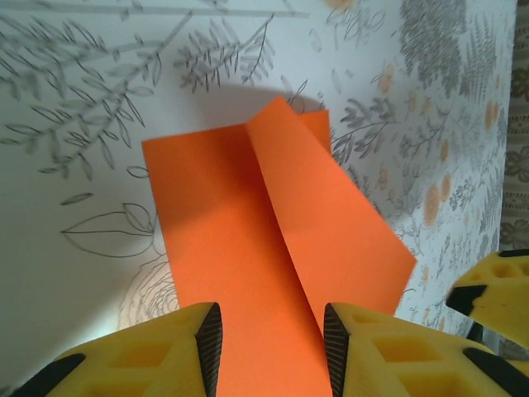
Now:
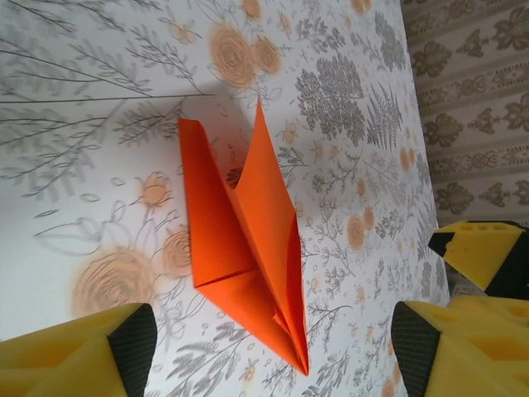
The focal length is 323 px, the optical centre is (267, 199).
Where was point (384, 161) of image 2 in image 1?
[470, 118]
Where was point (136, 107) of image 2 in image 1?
[206, 27]
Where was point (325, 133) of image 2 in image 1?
[421, 80]
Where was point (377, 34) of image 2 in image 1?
out of view
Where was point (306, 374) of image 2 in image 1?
hidden
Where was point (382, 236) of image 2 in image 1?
[453, 209]
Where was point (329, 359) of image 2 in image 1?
hidden
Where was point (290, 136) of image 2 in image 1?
[386, 83]
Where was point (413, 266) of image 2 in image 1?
[474, 240]
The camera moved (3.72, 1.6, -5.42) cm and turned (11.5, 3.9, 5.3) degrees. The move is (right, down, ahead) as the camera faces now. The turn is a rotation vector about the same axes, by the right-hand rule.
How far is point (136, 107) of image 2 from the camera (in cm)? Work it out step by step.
In image 1: (206, 27)
Lens distortion: small
Corrected for the turn = (206, 27) rotated by (-11.5, -3.9, -5.3) degrees = (177, 108)
Shift in x = 177 - 136 = 41 px
Pixels from centre = 177 - 267 = -90 px
Depth = (focal length * move right - pixels from centre * move ahead) / shift = (323 * 3.72 - (-90) * (-5.42)) / 41 = (1201.56 - 487.8) / 41 = 713.76 / 41 = 17.4 cm
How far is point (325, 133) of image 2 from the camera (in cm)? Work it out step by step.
In image 1: (421, 80)
Lens distortion: small
Corrected for the turn = (421, 80) rotated by (-11.5, -3.9, -5.3) degrees = (380, 140)
Shift in x = 380 - 325 = 55 px
Pixels from centre = 380 - 267 = 113 px
Depth = (focal length * move right - pixels from centre * move ahead) / shift = (323 * 3.72 - 113 * (-5.42)) / 55 = (1201.56 - (-612.46)) / 55 = 1814.02 / 55 = 33.0 cm
